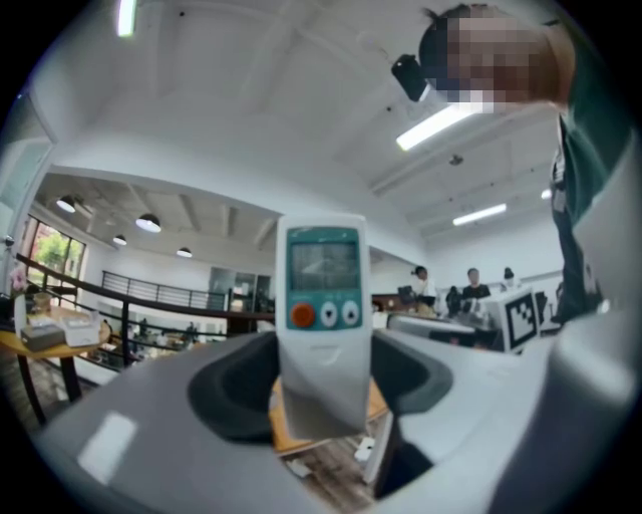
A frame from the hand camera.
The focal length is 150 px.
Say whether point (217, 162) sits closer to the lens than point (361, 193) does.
yes
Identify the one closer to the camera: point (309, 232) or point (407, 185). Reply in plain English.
For point (309, 232) versus point (407, 185), closer to the camera is point (309, 232).
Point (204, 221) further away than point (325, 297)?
yes
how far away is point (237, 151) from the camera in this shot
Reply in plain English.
Point (237, 151) lies at roughly 1.49 metres from the camera.
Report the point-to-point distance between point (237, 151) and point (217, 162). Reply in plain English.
Point (217, 162) lies at a distance from point (237, 151) of about 0.31 metres.
